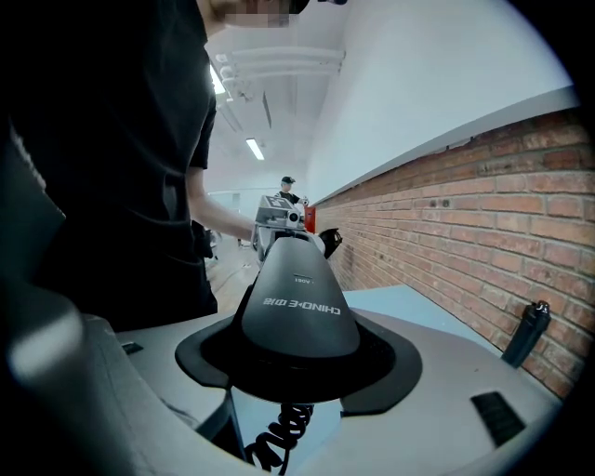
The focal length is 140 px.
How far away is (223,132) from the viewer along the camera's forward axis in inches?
97.19

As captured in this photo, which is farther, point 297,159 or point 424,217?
point 297,159

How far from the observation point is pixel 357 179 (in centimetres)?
101.8

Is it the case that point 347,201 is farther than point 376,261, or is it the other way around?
point 347,201

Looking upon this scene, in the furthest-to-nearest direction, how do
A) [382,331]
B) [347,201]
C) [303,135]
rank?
[303,135] → [347,201] → [382,331]

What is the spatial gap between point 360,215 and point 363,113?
0.827m

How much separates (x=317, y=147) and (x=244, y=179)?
2.507 meters

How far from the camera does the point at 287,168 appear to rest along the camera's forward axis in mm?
4091

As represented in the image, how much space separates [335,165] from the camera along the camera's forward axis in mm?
1479

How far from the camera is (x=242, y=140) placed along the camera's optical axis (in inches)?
115.14

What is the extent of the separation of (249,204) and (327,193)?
300.3 cm

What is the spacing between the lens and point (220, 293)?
1.958 meters

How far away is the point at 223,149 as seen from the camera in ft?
10.569

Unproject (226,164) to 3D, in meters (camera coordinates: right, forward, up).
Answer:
(-2.190, 3.734, 2.242)

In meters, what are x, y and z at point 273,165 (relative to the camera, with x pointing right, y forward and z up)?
(-0.749, 3.994, 2.222)

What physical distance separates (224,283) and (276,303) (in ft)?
8.772

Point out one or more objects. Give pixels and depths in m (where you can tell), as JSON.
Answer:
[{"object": "telephone", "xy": [299, 311], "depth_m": 0.080}, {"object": "coiled cord", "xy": [278, 437]}]

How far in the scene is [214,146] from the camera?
2977mm
